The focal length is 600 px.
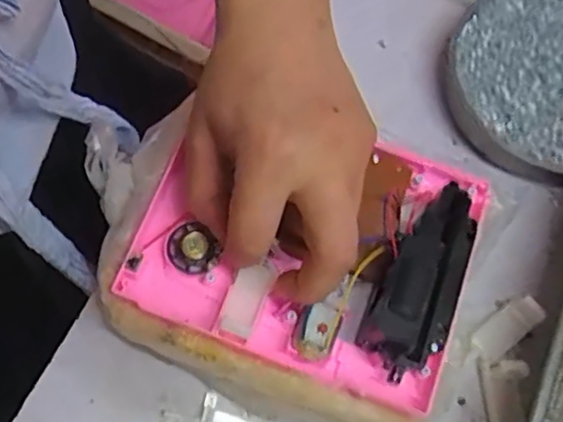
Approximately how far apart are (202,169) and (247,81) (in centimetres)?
4.7

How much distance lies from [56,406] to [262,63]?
200 millimetres

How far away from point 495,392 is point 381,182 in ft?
0.418

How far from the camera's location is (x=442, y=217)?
1.022 feet

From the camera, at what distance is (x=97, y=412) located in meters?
0.298

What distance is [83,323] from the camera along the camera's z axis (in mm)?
312

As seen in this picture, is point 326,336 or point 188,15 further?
point 188,15

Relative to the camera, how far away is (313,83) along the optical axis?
265mm

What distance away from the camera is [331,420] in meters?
0.288

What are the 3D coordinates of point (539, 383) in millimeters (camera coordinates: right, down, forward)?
(131, 89, 316)

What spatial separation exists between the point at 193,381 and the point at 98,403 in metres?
0.051

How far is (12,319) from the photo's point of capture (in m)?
0.372

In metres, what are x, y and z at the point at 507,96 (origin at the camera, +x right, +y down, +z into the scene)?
(0.140, -0.071, 0.399)

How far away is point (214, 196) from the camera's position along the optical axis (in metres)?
0.285

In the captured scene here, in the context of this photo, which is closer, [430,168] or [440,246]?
[440,246]

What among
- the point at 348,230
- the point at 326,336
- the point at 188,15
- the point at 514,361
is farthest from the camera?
the point at 188,15

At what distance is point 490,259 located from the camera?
35.3 centimetres

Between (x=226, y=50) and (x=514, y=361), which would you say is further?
(x=514, y=361)

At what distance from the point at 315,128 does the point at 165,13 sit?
1.776ft

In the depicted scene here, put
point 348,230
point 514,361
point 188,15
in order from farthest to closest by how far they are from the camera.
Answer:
point 188,15 > point 514,361 > point 348,230

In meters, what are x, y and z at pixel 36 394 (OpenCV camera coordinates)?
(-0.129, 0.096, 0.296)

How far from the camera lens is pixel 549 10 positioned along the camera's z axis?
0.415 m

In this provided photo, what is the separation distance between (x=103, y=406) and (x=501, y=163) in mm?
270
